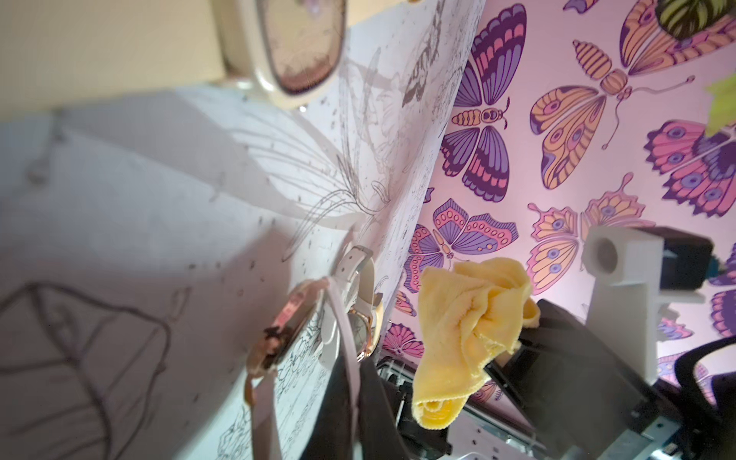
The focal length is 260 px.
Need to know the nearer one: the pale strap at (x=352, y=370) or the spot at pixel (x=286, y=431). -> the pale strap at (x=352, y=370)
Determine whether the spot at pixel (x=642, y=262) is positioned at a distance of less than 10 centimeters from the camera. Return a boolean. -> false
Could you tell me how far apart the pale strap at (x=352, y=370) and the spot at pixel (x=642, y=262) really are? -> about 18.9 centimeters
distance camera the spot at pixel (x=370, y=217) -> about 17.5 centimeters
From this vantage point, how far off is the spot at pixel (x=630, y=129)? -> about 43.1 centimeters
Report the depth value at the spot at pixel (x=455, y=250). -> about 62.8 centimeters
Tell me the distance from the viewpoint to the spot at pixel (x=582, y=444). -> about 15.7 centimeters
